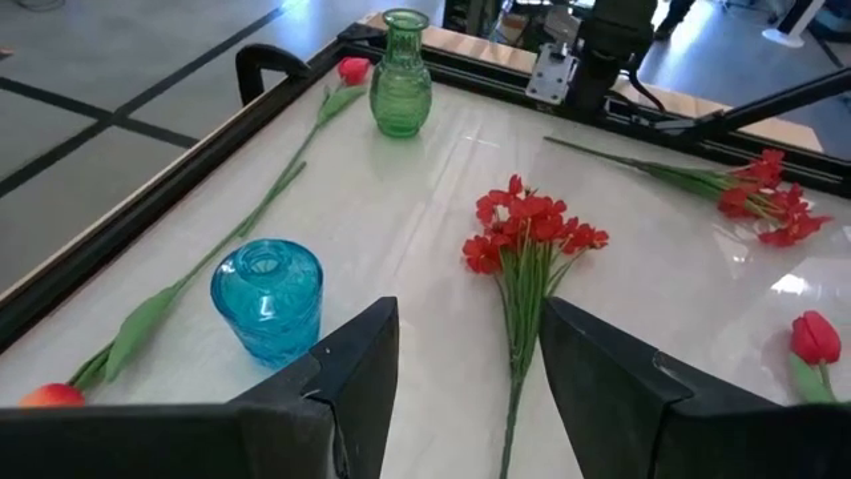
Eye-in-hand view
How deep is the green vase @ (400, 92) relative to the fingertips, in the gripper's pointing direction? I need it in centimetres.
41.3 cm
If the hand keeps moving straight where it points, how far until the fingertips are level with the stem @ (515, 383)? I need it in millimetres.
178 mm
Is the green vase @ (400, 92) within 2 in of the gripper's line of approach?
no
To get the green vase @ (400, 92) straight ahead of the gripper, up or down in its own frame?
up
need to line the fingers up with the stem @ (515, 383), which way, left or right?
right
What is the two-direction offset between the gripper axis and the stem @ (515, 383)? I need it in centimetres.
5.5 cm right, 15.9 cm down
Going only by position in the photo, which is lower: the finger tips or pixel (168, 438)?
pixel (168, 438)
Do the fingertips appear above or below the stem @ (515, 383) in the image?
above
